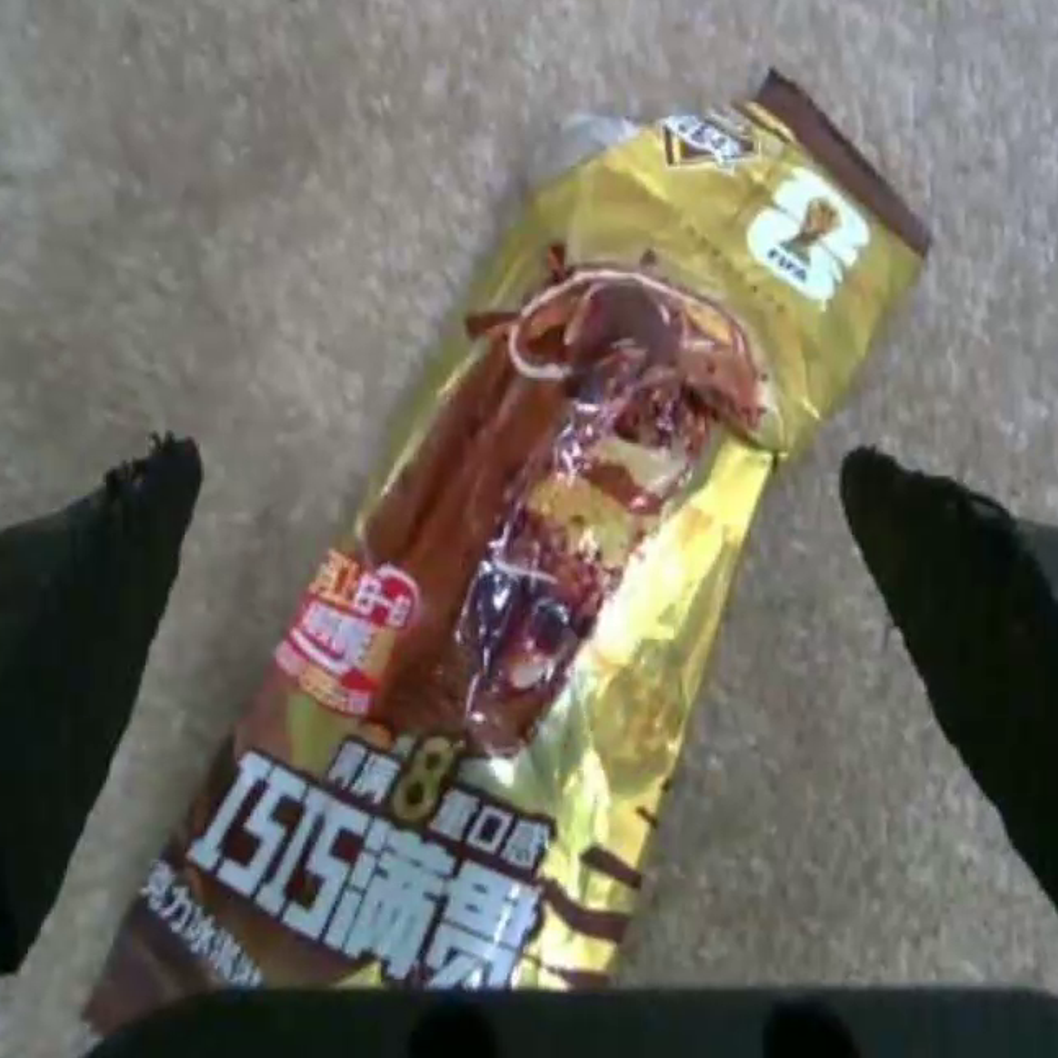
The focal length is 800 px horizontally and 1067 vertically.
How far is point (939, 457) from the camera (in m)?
0.172
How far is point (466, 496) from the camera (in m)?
0.138
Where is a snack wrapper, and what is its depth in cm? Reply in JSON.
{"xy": [424, 815], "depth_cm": 12.2}
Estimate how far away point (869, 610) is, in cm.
16.3
